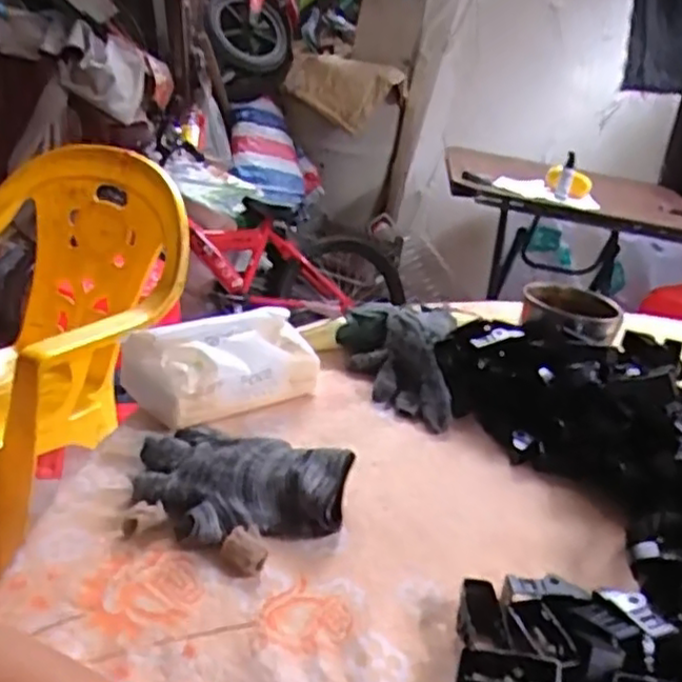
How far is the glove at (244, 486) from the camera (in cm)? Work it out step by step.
Edge pixels: (132, 478), (341, 512)
Actual size ≈ 13.7 cm
Size in the image = √((341 - 132)² + (512 - 478)²) = 212 px
Focal length ≈ 720 px
Depth = focal length · actual size / size in the image = 720 · 13.7 / 212 = 46.5 cm
